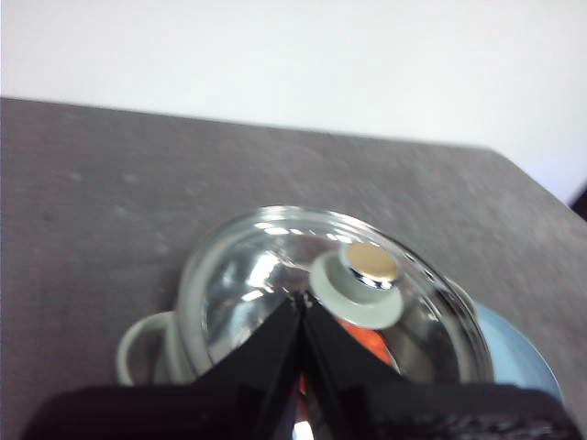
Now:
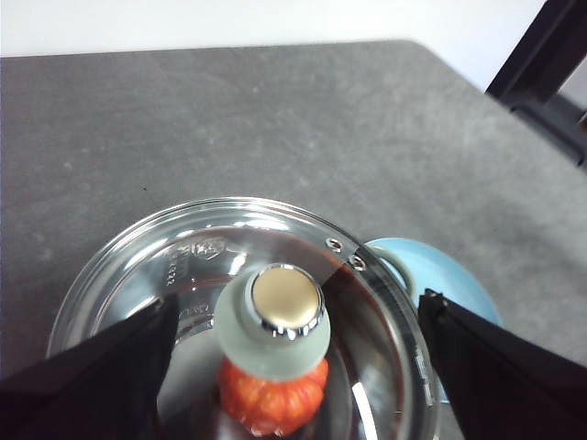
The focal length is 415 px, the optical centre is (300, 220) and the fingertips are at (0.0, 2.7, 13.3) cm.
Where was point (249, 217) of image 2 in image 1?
[338, 233]
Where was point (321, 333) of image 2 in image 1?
[393, 303]
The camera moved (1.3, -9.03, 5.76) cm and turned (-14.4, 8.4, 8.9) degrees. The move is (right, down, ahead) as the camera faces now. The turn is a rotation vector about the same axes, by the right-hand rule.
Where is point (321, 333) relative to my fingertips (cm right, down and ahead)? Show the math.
Match in image 1: (393, 303)
Lens distortion: small
Without the rotation = (393, 303) rotated by (14.4, -8.4, -8.9) degrees = (333, 187)
Parallax in y = 187 - 333 = -146 px
Pixels from centre = 187 - 220 = -33 px
Depth = (focal length * move down - pixels from centre * move ahead) / parallax = (415 * (-9.03) - (-33) * 5.76) / (-146) = (-3747.45 - (-190.08)) / (-146) = -3557.37 / (-146) = 24.4 cm
Right of the camera = (x - centre x) * depth / focal length = (321 - 300) * 24.4 / 415 = 1.2 cm
Down from the camera = (y - centre y) * depth / focal length = (333 - 220) * 24.4 / 415 = 6.6 cm
From the fingertips = (right, down, depth) - fingertips = (1.2, 6.6, 24.4) - (0.0, 2.7, 13.3) = (1.2, 3.9, 11.1) cm
Between the fingers? no
